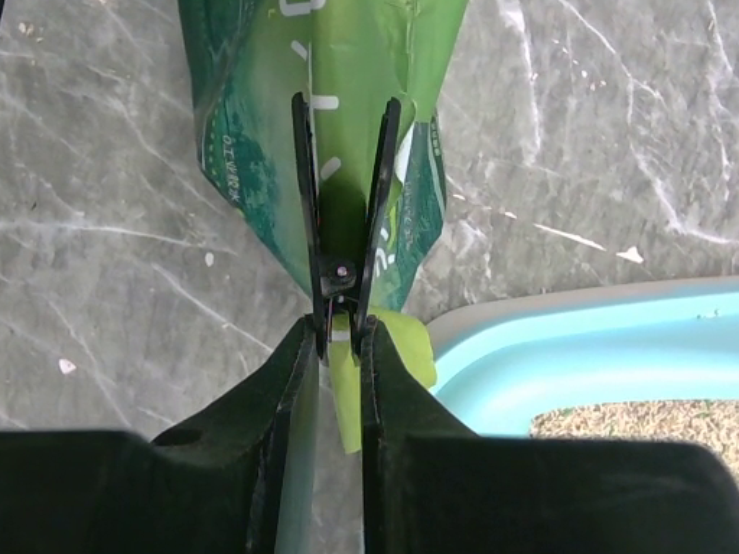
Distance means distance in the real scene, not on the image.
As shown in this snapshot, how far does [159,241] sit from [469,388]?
193 mm

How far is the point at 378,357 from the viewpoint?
113mm

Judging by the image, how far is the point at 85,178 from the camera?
30.7 centimetres

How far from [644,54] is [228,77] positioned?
0.299 meters

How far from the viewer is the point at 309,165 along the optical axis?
13.9cm

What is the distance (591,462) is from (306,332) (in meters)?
0.101

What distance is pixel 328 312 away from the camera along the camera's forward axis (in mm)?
144

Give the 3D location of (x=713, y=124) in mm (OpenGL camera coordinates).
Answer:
(242, 107, -397)

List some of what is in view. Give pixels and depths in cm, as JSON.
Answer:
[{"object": "single black clip", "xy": [339, 271], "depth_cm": 13.9}]

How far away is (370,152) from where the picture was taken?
149mm

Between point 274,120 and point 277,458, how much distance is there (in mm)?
133

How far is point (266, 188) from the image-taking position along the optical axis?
202 millimetres

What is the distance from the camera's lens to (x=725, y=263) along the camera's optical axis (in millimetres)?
436

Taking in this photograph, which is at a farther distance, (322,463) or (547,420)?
(547,420)

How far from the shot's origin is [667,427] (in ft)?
1.492

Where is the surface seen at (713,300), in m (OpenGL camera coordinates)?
(0.194, -0.013, -0.321)

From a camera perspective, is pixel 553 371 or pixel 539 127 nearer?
pixel 553 371

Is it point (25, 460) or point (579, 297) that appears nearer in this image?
point (25, 460)
